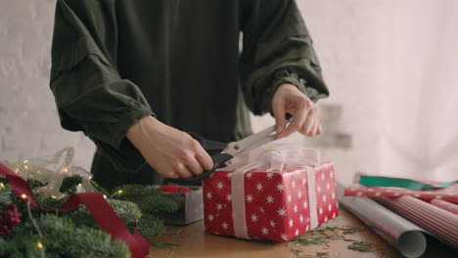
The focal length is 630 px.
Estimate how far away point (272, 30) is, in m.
1.150
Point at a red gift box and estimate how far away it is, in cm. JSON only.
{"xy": [270, 201], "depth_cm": 83.0}
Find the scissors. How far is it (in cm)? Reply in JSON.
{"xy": [222, 152], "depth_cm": 89.5}
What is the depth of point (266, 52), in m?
1.118
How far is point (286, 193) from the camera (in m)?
0.828
